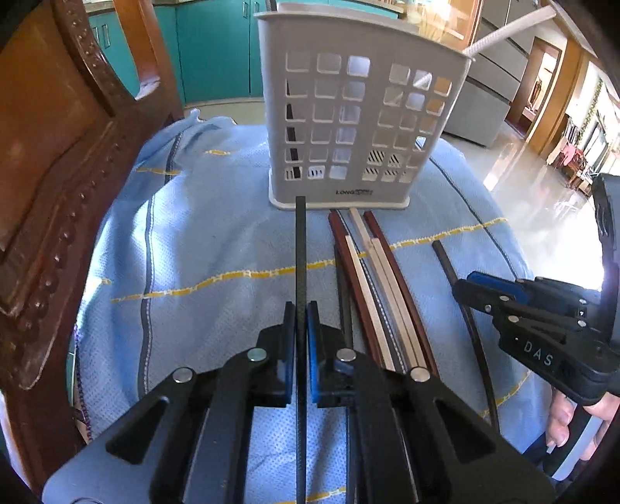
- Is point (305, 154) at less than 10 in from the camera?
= Yes
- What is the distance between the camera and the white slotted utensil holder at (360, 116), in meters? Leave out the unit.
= 0.134
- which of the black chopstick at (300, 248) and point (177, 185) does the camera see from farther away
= point (177, 185)
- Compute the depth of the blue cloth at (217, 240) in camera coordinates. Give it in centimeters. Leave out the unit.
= 17.5
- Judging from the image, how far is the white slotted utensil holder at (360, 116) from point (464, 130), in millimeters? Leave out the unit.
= 1848
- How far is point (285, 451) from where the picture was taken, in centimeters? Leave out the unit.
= 10.0
